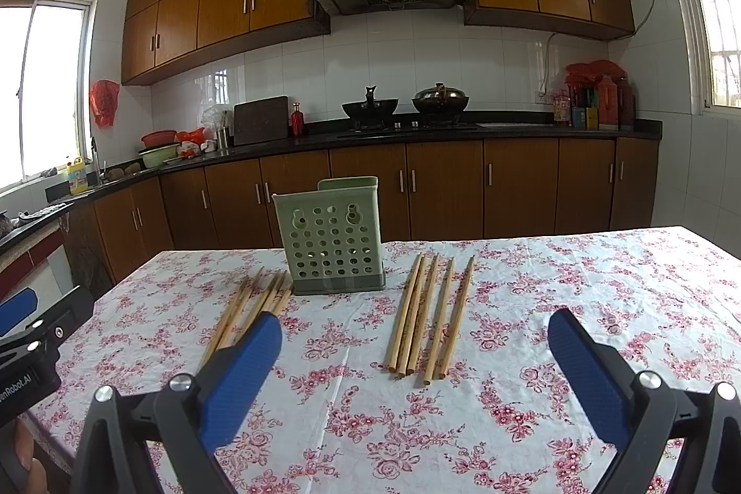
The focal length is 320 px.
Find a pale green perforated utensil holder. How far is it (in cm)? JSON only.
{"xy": [332, 237], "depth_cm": 38.5}
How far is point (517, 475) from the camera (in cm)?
16.1
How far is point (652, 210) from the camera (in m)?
1.610
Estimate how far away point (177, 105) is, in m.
1.828
